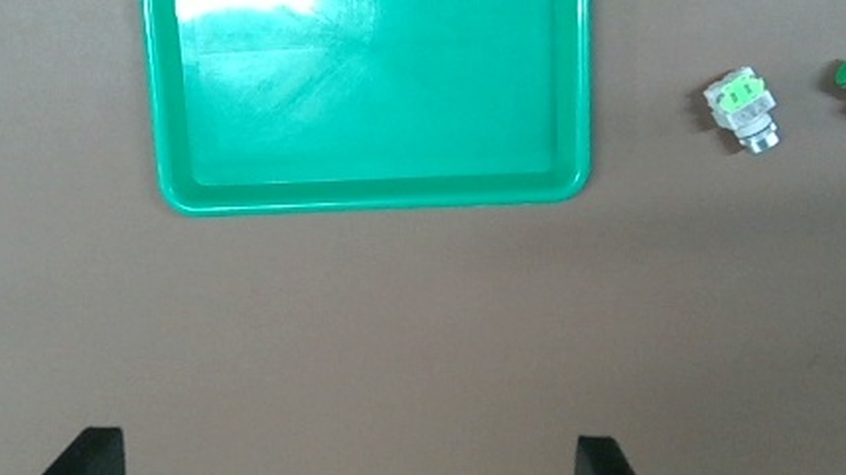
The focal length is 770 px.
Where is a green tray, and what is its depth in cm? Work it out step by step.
Pixel: (367, 36)
Opposite edges: (146, 49), (587, 29)
Apparent size = √((587 − 146)² + (49 − 29)²) = 441 px
Physical size ≈ 33.4 cm
Depth = focal length × physical size ÷ apparent size = 770 × 33.4 ÷ 441 = 58.3 cm
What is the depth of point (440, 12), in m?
0.593
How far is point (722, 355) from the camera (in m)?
0.643
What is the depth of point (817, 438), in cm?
65.6
